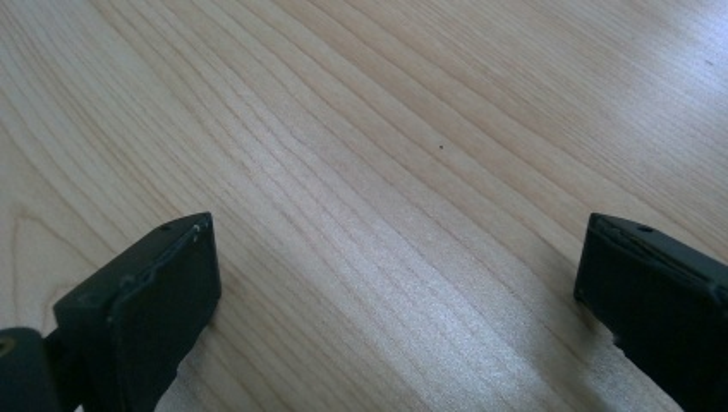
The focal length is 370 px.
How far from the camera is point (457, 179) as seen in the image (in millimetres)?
113

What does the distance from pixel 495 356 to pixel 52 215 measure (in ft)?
0.42

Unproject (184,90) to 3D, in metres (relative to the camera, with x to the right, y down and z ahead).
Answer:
(-0.062, -0.040, 0.130)

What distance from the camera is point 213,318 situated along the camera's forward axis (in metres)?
0.10

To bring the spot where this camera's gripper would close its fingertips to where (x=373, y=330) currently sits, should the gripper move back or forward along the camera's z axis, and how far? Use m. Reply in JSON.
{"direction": "back", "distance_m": 0.018}

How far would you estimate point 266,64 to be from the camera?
0.14 m

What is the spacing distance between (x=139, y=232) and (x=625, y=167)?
14.7 centimetres

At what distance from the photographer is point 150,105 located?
12.7cm

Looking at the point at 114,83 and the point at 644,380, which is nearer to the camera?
the point at 644,380

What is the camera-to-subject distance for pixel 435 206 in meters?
0.11

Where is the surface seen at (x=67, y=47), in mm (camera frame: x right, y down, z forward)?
(-112, -60, 140)

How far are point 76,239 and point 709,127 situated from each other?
0.651 ft

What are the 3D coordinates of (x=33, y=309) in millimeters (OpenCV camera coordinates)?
(-86, 27, 96)

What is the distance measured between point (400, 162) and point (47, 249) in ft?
0.34

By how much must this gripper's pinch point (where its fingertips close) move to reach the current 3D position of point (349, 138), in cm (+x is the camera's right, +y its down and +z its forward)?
(-1.3, -2.8, 0.8)

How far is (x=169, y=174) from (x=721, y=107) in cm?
18.2

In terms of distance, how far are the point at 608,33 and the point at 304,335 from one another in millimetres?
154

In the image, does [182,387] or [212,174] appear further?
[212,174]

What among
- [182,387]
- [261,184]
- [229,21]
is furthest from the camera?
[229,21]

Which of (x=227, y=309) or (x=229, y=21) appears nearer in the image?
(x=227, y=309)

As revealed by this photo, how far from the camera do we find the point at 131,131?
0.400 ft

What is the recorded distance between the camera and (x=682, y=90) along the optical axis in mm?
129

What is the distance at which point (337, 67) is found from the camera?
0.13 m

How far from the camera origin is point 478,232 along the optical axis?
10.6cm

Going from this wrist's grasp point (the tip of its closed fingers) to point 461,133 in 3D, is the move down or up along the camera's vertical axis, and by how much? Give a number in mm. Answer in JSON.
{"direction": "up", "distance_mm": 30}

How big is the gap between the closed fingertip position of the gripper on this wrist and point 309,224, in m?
0.03

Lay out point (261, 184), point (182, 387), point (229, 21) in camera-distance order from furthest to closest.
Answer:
point (229, 21), point (261, 184), point (182, 387)
